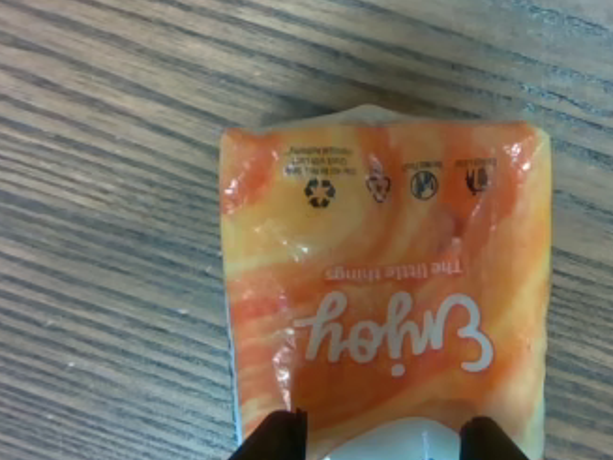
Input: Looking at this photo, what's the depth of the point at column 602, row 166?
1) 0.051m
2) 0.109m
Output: 2
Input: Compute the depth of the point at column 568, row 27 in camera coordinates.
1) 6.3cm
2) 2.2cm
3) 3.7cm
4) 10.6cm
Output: 4
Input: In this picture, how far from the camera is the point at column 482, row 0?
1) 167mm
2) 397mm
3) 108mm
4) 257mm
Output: 3
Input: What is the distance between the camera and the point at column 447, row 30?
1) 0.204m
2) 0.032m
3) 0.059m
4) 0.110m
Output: 4
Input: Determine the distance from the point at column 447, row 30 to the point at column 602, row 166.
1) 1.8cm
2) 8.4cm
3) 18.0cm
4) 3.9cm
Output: 4
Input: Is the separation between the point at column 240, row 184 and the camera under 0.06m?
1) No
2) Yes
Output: 1
